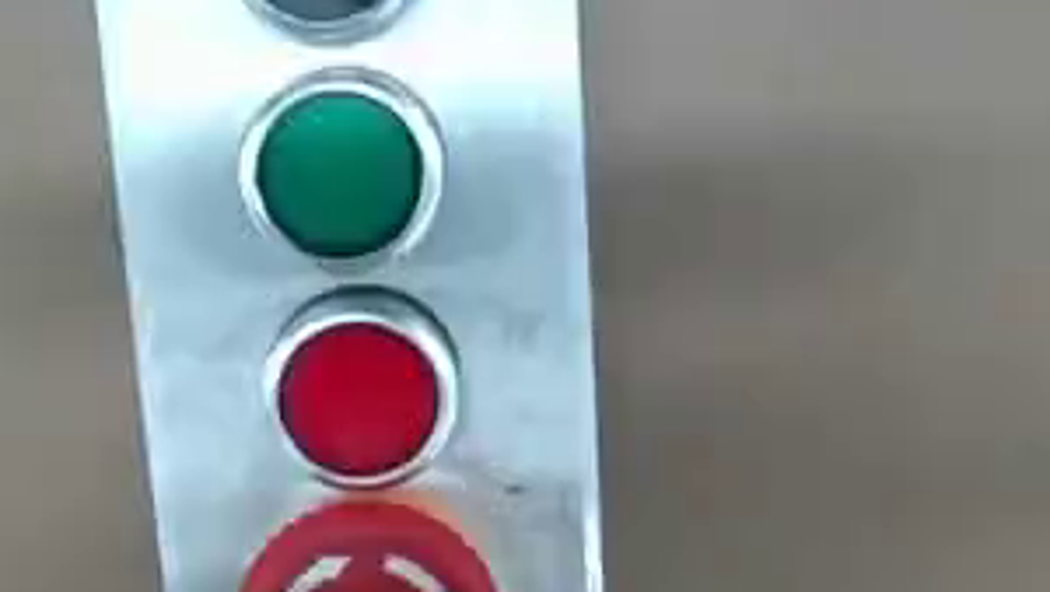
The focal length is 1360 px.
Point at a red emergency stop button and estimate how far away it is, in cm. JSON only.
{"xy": [369, 572], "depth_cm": 19.3}
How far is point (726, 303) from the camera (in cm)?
27.6
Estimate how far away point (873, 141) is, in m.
0.268
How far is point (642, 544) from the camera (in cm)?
28.7
